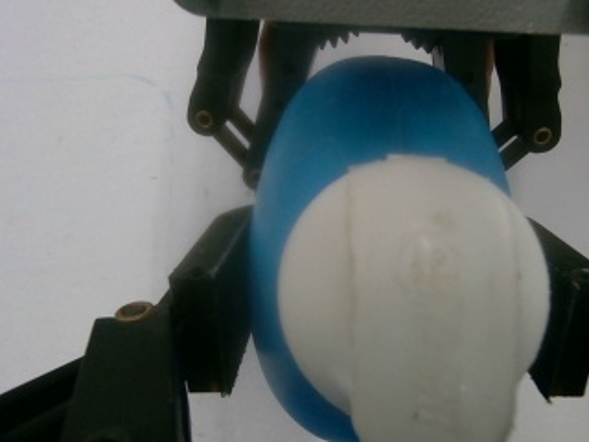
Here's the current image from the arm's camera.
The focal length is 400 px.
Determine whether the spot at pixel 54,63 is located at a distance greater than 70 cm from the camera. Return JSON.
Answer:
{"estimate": false}
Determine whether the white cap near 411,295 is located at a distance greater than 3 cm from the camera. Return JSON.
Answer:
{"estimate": true}
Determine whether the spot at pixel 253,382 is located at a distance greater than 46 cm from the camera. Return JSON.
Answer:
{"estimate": false}
